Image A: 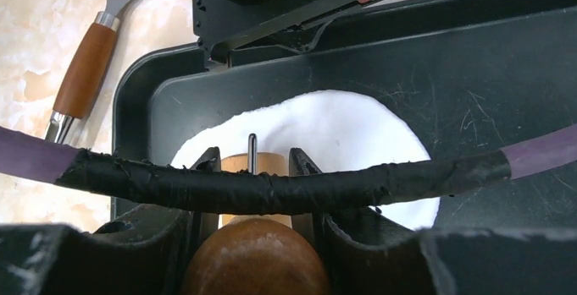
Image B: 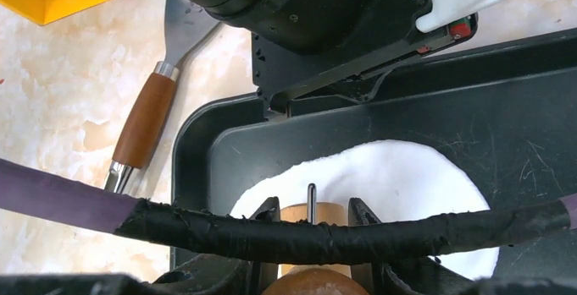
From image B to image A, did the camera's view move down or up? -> down
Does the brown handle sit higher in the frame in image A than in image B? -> yes
